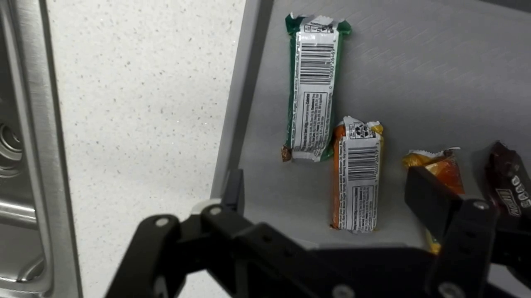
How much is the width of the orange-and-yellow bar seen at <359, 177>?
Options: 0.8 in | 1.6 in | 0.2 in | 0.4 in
1.6 in
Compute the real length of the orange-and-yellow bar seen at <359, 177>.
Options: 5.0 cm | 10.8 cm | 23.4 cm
10.8 cm
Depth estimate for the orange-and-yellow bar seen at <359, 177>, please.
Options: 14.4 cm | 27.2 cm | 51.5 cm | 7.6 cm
27.2 cm
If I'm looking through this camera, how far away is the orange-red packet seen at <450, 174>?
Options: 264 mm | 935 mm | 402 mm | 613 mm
264 mm
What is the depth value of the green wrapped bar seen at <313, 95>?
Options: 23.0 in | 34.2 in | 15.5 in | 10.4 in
10.4 in
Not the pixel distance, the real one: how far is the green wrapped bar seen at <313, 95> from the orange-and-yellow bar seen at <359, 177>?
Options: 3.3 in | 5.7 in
3.3 in
